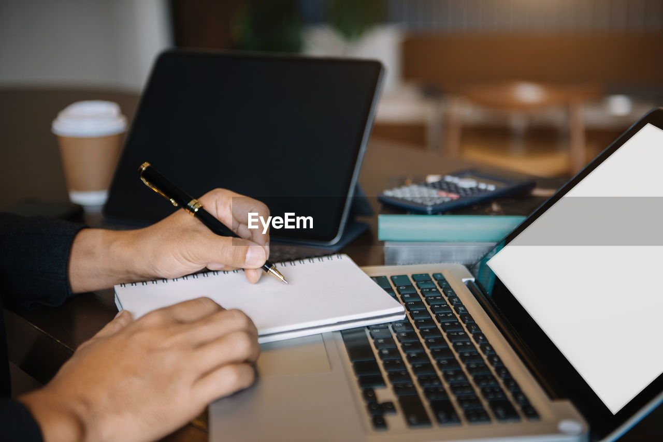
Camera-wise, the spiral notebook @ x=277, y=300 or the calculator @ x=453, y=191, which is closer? the spiral notebook
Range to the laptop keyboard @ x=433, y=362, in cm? 57 centimeters
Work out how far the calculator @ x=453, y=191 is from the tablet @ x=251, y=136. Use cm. 20 centimeters
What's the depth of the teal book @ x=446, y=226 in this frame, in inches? 30 inches
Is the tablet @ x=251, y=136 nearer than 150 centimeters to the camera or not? yes
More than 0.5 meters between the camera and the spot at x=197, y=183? yes
